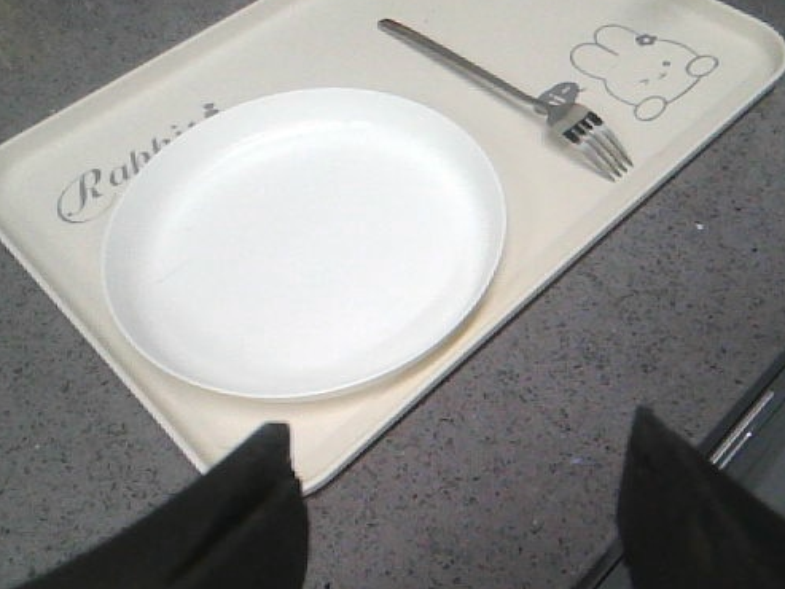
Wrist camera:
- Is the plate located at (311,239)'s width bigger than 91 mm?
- Yes
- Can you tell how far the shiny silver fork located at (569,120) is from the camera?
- About 396 mm
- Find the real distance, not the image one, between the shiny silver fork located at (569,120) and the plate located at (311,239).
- About 143 mm
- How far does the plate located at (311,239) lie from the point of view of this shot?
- About 375 mm
